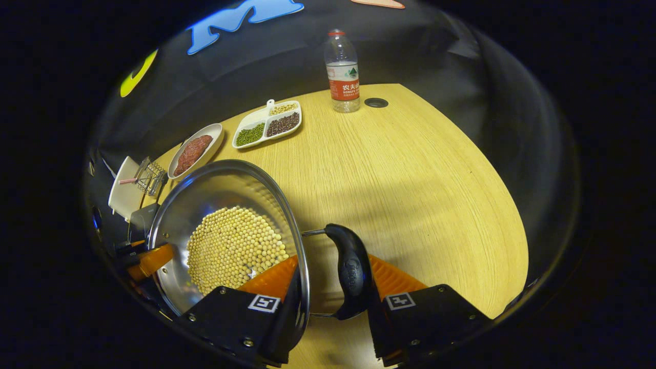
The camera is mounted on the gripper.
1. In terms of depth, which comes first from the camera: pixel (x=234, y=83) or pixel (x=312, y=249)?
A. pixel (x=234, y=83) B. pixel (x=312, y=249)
B. pixel (x=312, y=249)
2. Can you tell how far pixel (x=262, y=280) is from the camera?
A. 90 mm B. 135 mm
A. 90 mm
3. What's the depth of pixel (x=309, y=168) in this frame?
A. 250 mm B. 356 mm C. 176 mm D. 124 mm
A. 250 mm
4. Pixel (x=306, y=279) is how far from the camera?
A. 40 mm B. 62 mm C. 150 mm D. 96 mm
D. 96 mm
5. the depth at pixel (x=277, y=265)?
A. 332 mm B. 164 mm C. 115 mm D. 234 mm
C. 115 mm
